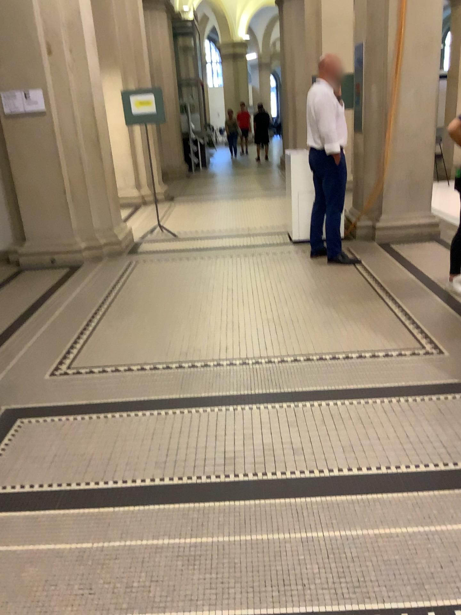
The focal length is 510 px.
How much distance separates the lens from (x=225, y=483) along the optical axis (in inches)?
82.0

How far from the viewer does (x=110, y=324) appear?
12.3 ft

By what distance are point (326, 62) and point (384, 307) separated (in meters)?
2.44

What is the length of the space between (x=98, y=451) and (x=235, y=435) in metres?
0.63

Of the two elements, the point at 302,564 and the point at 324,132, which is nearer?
the point at 302,564

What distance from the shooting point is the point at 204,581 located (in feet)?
5.44

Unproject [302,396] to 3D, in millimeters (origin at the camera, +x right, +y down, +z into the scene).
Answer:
(380, 497, 2660)

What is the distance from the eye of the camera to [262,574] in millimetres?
1671

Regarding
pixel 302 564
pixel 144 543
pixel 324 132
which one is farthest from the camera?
pixel 324 132

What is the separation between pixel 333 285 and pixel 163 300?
4.56 ft

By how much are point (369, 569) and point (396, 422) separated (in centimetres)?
85

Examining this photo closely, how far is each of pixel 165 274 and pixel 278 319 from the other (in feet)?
5.06

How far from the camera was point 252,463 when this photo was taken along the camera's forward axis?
2.19 metres

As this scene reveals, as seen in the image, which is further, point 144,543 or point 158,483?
point 158,483

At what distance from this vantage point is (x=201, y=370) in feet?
9.92

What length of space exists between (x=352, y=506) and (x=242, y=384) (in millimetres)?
1042

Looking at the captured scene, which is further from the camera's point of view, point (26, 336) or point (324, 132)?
point (324, 132)

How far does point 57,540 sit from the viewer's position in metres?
1.87

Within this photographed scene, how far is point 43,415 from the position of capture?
8.73 feet

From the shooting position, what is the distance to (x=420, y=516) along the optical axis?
1851 millimetres

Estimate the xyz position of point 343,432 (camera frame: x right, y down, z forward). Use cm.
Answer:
(52, 60, 235)

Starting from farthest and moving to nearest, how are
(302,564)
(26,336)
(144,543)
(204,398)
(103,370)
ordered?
(26,336), (103,370), (204,398), (144,543), (302,564)

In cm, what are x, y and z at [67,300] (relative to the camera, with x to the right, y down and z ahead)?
(-137, 0, 432)
